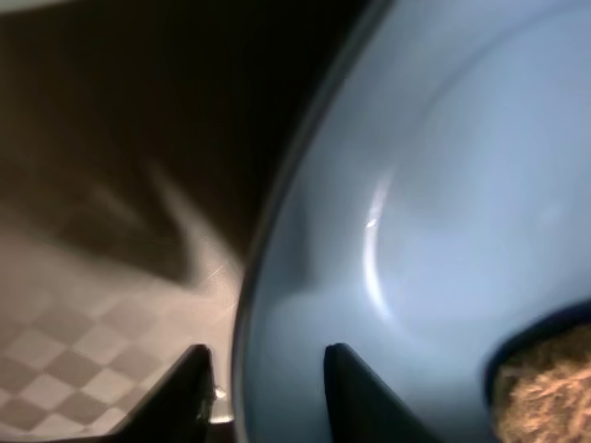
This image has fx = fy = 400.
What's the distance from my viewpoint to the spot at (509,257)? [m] Approximately 0.120 meters.
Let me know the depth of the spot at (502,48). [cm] Estimated at 9.1 centimeters.
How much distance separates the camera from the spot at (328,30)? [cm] The spot at (328,30) sits about 8.4 centimeters away.
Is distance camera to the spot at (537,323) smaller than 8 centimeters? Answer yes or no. No.
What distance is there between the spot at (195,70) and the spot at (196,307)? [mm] That's roughly 62 millimeters.
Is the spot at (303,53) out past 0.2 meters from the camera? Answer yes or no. No.
